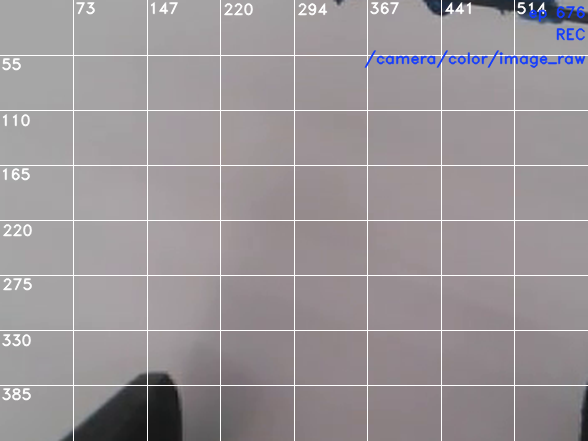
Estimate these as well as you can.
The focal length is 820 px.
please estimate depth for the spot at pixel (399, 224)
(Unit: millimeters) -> The spot at pixel (399, 224) lies at roughly 141mm from the camera.
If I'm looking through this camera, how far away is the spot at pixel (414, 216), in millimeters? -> From where the picture was taken, the spot at pixel (414, 216) is about 141mm away.
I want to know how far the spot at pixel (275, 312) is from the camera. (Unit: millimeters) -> The image puts the spot at pixel (275, 312) at a depth of 138mm.
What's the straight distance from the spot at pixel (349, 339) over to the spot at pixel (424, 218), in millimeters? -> The real-world distance between the spot at pixel (349, 339) and the spot at pixel (424, 218) is approximately 25mm.
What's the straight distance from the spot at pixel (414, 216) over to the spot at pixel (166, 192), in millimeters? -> Measured in 3D, the distance from the spot at pixel (414, 216) to the spot at pixel (166, 192) is 44mm.
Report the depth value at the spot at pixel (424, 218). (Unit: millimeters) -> Judging by eye, the spot at pixel (424, 218) is 141mm from the camera.
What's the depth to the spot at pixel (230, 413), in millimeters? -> Measured from the camera, the spot at pixel (230, 413) is 133mm away.
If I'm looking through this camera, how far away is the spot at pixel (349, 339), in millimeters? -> The z-distance from the camera to the spot at pixel (349, 339) is 135mm.
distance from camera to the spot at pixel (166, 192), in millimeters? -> The camera is separated from the spot at pixel (166, 192) by 147mm.
